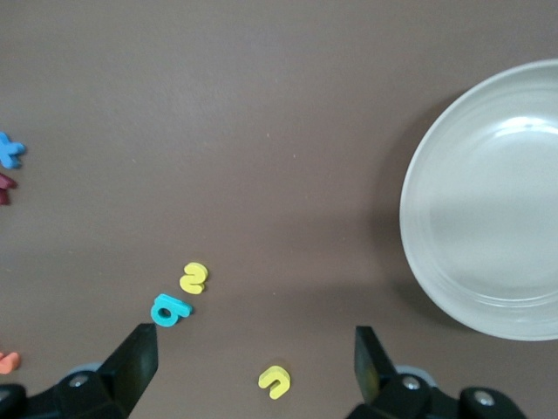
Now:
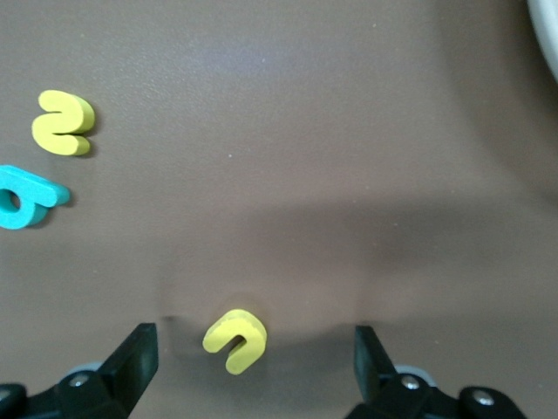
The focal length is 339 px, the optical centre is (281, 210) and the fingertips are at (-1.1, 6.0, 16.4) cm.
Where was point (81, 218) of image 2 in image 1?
[198, 320]
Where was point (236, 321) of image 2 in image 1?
[275, 372]
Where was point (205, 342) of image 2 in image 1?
[259, 383]
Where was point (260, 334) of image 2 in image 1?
[287, 379]
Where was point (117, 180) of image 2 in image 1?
[217, 302]
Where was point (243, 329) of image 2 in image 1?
[279, 376]
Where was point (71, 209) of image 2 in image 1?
[193, 315]
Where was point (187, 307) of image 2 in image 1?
[249, 366]
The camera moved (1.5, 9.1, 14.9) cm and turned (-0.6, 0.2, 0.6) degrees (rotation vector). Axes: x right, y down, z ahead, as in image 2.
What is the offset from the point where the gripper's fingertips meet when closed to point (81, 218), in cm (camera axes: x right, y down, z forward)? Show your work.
Same point in image 1: (198, 320)
Lens distortion: small
Corrected for the turn = (198, 320) rotated by (0.6, -0.2, -0.6) degrees = (198, 317)
Disparity in x = 198 - 81 = 117 px
Pixels from centre = 198 - 281 = -83 px
Depth = (focal length · move right - pixels from centre · move ahead) / disparity = (339 · 1.5 - (-83) · 14.9) / 117 = (508.5 - (-1236.7)) / 117 = 1745.2 / 117 = 14.9 cm
Right of the camera = (x - centre x) · depth / focal length = (81 - 281) · 14.9 / 339 = -8.8 cm
Down from the camera = (y - centre y) · depth / focal length = (218 - 210) · 14.9 / 339 = 0.4 cm
Offset = (right, down, depth) - fingertips = (-8.8, 0.4, 14.9) - (-1.1, 6.0, 16.4) = (-7.7, -5.6, -1.5) cm
Between the fingers? no
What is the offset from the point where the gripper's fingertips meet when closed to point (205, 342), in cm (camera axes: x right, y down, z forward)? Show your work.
Same point in image 1: (259, 383)
Lens distortion: small
Corrected for the turn = (259, 383) rotated by (0.6, -0.2, -0.6) degrees = (260, 379)
Disparity in x = 260 - 205 = 55 px
Pixels from centre = 260 - 281 = -21 px
Depth = (focal length · move right - pixels from centre · move ahead) / disparity = (339 · 1.5 - (-21) · 14.9) / 55 = (508.5 - (-312.9)) / 55 = 821.4 / 55 = 14.9 cm
Right of the camera = (x - centre x) · depth / focal length = (205 - 281) · 14.9 / 339 = -3.3 cm
Down from the camera = (y - centre y) · depth / focal length = (342 - 210) · 14.9 / 339 = 5.8 cm
Offset = (right, down, depth) - fingertips = (-3.3, 5.8, 14.9) - (-1.1, 6.0, 16.4) = (-2.2, -0.2, -1.5) cm
Between the fingers? maybe
